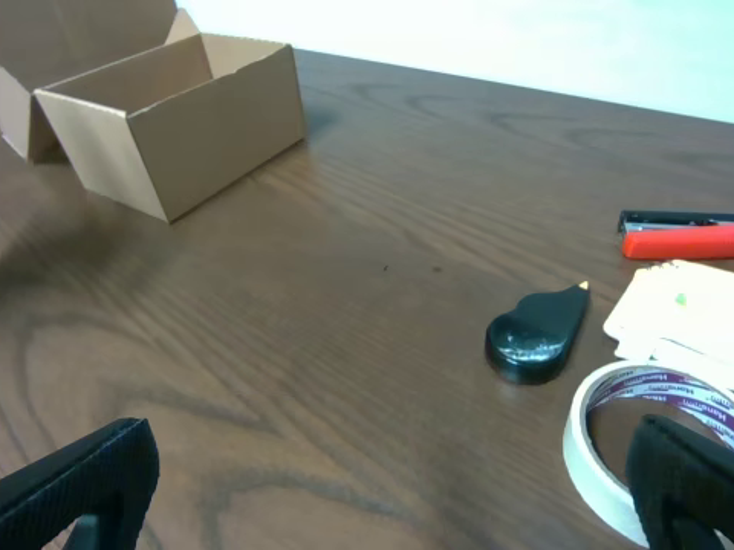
Input: Looking at this frame, how far are the fingertips from the beige notepad at column 699, row 312?
Output: Something like 27.3 cm.
Input: Looking at this frame, how far are the fingertips from the white tape roll at column 597, row 474?
Output: Something like 16.1 cm.
Input: Looking at this frame, how far are the fingertips from the red-and-black stapler at column 699, row 234?
Output: Something like 33.6 cm.
